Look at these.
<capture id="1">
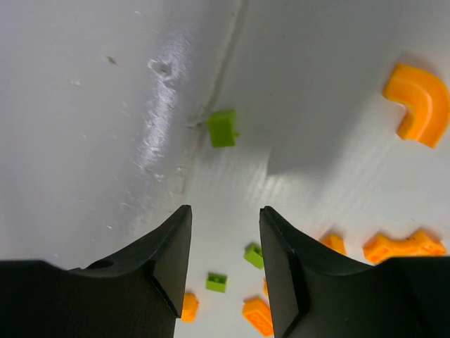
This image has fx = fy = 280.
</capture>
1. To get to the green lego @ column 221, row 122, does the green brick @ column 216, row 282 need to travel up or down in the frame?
up
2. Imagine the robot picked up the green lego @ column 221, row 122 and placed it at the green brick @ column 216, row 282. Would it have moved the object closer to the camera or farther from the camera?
farther
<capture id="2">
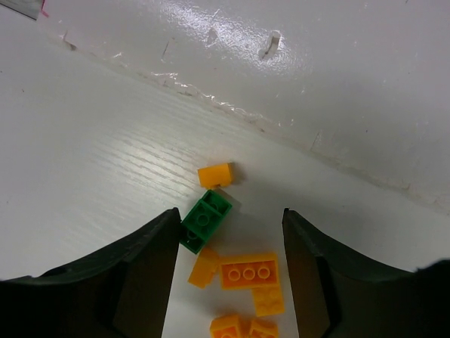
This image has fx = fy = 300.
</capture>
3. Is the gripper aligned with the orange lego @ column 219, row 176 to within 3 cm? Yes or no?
yes
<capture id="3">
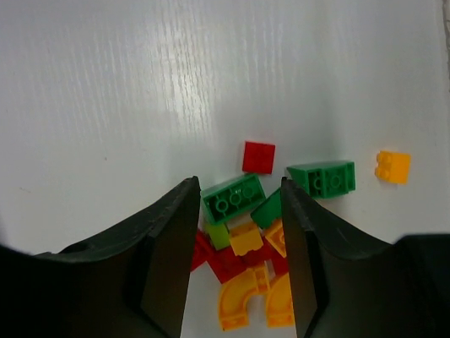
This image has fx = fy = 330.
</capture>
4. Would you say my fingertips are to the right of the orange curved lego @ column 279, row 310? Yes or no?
no
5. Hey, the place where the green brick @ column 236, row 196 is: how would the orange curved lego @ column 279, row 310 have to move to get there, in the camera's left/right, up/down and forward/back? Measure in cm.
left by 2.4 cm, up by 6.6 cm and back by 1.1 cm
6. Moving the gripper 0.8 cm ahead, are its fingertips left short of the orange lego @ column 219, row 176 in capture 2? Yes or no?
yes
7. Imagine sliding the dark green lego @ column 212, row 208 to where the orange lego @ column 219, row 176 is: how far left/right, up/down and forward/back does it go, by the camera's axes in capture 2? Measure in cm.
right by 0.4 cm, up by 1.7 cm and back by 0.1 cm
